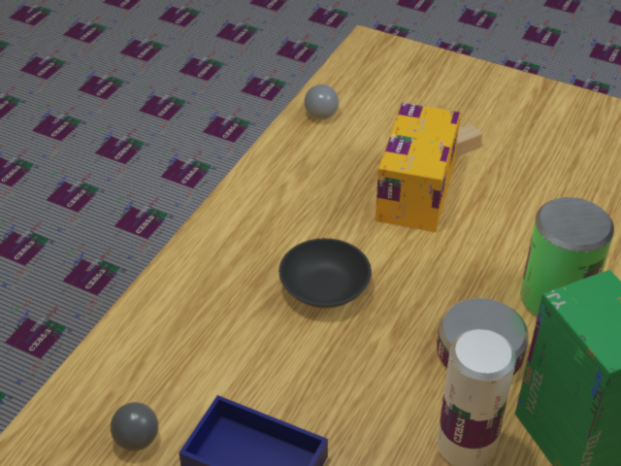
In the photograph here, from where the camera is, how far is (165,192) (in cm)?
208.0

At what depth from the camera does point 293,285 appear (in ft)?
3.479

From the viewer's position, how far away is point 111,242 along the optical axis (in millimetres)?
1979

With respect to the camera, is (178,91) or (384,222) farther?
(178,91)

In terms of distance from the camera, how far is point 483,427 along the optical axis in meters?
0.868

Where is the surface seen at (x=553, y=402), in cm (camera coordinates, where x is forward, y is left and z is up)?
(88.0, -20.6, -14.4)

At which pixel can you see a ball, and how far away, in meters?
[134, 426], 0.900 meters

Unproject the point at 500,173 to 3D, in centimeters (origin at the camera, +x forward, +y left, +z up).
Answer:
(120.0, -21.9, 6.9)

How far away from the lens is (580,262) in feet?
3.184

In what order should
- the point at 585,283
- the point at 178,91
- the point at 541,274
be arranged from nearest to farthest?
the point at 585,283 < the point at 541,274 < the point at 178,91

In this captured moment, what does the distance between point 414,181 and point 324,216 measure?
0.117m

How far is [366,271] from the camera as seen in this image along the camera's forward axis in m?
1.058

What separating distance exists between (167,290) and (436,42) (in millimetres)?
1553

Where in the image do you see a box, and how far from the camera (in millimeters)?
[417,167], 1089 millimeters

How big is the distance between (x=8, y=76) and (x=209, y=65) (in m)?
0.457

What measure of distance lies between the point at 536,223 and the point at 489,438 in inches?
8.63

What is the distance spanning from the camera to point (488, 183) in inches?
46.78

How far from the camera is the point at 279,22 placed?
2524 mm

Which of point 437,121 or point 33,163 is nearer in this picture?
point 437,121
